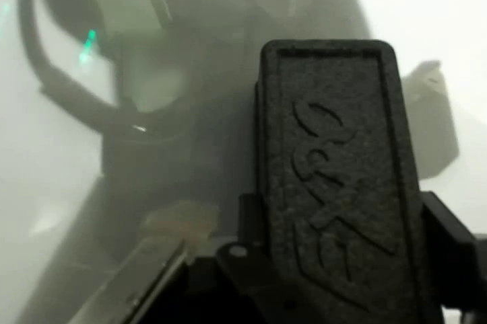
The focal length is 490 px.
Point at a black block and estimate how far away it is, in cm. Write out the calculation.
Location: (335, 133)
Opposite edges: (263, 198), (417, 173)
Apparent size = sqrt((417 - 263)**2 + (198 - 173)**2) = 156 px
Actual size ~ 5.1 cm
Distance from the camera = focal length * actual size / apparent size = 490 * 5.1 / 156 = 16.0 cm
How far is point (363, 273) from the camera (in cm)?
14.4
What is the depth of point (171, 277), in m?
0.110
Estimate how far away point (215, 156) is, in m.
0.201
